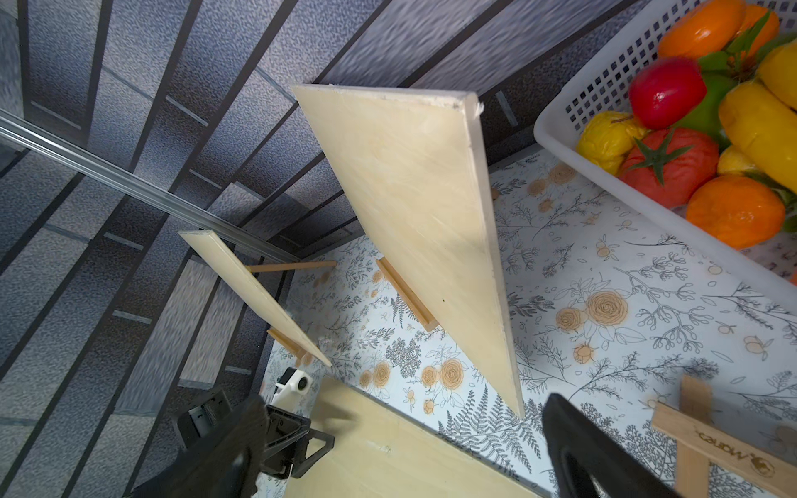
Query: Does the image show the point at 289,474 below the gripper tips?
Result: yes
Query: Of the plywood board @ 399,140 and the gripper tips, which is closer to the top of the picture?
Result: the plywood board @ 399,140
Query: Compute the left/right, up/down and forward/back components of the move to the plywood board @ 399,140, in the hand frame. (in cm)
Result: 0.3 cm left / 6.7 cm up / 12.5 cm forward
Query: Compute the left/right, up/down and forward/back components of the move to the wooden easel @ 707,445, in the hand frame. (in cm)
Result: 23.5 cm right / 13.4 cm down / 7.0 cm forward
